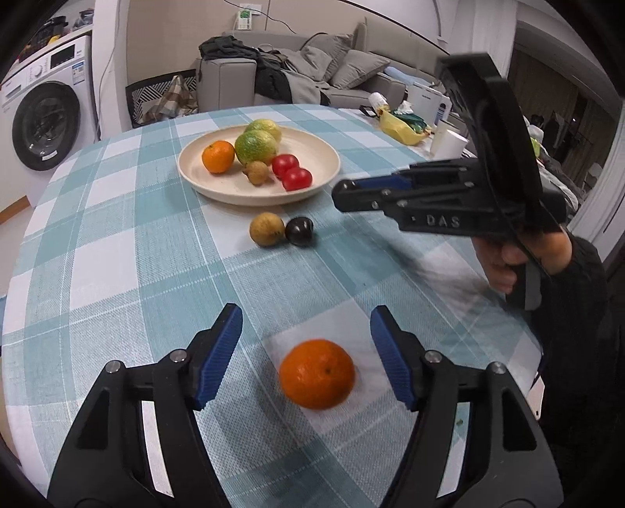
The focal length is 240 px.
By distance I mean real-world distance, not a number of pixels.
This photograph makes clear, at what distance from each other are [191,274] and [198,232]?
0.06 metres

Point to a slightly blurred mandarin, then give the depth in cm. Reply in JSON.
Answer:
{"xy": [317, 373], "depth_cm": 12.3}

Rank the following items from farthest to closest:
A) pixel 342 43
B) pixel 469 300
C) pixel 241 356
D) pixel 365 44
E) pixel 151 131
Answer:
1. pixel 365 44
2. pixel 342 43
3. pixel 151 131
4. pixel 469 300
5. pixel 241 356

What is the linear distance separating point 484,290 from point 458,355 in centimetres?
10.8

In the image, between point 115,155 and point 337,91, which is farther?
point 337,91

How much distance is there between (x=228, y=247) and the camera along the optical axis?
23.2cm

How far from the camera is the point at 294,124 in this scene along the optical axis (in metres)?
0.49

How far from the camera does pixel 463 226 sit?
13.4 cm

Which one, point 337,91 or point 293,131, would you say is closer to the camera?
point 293,131

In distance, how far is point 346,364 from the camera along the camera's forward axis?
0.13 m

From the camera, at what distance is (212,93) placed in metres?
1.12

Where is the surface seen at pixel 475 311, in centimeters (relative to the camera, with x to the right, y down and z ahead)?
(18.9, 7.4, 21.2)

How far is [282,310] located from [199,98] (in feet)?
5.88

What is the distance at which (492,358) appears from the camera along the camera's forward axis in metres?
0.17

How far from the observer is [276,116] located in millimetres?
512

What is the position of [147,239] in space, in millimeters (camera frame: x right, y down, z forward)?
(-172, -6, 221)

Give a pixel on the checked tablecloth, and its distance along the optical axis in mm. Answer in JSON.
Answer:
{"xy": [117, 242], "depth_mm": 209}

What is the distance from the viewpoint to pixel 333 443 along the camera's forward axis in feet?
0.40

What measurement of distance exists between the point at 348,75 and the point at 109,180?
5.829ft
